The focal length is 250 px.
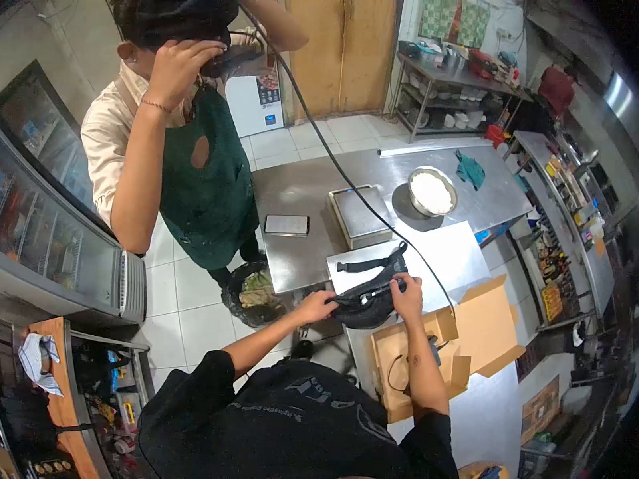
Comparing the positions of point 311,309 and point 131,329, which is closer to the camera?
point 311,309

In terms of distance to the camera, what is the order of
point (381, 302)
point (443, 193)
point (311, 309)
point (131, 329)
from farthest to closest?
point (131, 329) > point (443, 193) > point (381, 302) > point (311, 309)

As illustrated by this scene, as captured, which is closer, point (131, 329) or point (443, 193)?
point (443, 193)

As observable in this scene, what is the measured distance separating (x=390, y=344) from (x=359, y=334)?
105 mm

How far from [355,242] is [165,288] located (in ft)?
4.917

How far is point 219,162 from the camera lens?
63.8 centimetres

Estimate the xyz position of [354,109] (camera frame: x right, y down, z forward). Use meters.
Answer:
(0.394, -1.364, 2.298)

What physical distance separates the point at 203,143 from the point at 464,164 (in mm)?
1201

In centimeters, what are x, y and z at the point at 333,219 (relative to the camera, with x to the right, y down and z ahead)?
(5.3, -7.3, 90.4)

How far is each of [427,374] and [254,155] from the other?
216.4cm

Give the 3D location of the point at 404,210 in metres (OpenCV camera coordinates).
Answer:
(0.345, -0.114, 0.947)

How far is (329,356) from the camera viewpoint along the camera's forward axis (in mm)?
1367

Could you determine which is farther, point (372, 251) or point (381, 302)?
point (372, 251)

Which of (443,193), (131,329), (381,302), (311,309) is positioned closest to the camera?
(311,309)

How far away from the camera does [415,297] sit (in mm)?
576

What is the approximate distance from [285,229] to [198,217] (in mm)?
320

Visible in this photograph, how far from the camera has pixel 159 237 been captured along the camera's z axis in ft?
5.424

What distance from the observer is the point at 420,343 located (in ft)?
1.595

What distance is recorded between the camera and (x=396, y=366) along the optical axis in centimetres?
62.9

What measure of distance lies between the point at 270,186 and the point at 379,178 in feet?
1.587

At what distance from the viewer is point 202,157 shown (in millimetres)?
562

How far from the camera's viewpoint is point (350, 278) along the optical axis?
73.4 cm

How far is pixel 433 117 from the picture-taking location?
200.8cm
